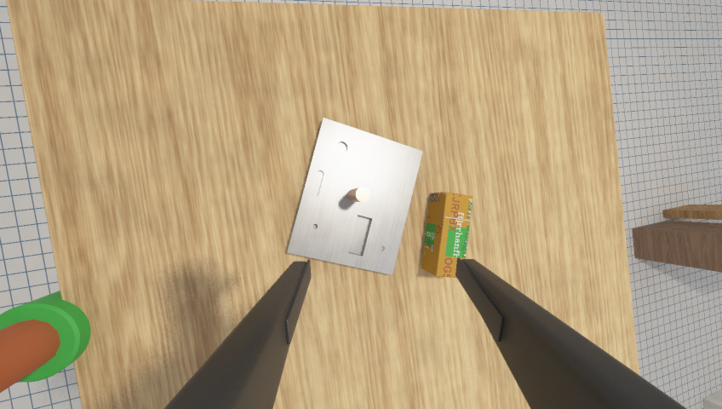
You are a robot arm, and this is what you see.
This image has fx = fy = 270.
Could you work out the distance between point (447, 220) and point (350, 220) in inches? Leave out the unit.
5.6
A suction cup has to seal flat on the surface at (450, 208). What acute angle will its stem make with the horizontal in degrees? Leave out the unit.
90
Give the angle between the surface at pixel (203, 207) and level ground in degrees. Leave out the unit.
0
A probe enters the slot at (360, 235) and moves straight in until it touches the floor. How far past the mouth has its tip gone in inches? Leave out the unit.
0.4
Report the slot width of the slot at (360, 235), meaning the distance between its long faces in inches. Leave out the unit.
0.9
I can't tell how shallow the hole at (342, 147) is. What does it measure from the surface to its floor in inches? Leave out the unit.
0.3
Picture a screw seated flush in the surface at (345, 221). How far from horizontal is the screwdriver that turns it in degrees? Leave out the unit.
90
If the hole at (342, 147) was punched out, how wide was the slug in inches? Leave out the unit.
0.7
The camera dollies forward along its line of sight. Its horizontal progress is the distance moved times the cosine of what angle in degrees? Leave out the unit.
77
